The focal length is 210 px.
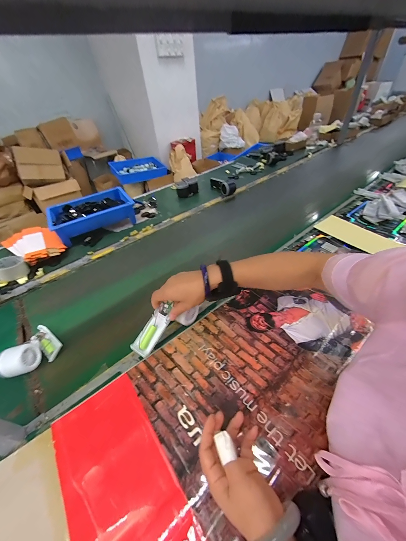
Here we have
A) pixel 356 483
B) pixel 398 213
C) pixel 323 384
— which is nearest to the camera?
pixel 356 483

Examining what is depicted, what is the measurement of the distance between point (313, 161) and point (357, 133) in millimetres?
516

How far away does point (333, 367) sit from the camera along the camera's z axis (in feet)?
1.334

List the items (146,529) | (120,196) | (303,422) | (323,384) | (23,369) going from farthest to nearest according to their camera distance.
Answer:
(120,196), (23,369), (323,384), (303,422), (146,529)

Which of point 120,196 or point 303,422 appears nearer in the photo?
point 303,422

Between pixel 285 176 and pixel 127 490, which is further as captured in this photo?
pixel 285 176

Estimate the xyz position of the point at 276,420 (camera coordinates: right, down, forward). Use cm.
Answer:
(12.3, 25.0, 35.4)

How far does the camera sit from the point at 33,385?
0.432 meters

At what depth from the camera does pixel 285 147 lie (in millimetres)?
1331

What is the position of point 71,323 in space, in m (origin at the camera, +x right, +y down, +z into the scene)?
(-0.369, 0.148, 0.597)

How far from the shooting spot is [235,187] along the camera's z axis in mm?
1009

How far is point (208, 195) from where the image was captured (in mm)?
1035

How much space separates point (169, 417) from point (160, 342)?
150mm

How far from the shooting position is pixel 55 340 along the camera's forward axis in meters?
0.487

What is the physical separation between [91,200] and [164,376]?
82.8cm

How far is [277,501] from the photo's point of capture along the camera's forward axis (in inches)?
10.42

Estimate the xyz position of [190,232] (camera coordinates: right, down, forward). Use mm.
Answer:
(-53, -161, 905)

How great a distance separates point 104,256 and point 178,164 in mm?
2304

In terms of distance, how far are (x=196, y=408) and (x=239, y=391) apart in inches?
3.25

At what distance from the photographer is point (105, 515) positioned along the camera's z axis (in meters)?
0.289

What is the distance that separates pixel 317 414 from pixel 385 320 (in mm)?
217

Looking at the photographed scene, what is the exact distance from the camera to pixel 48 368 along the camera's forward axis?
45.5 cm

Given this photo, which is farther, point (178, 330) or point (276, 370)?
point (178, 330)
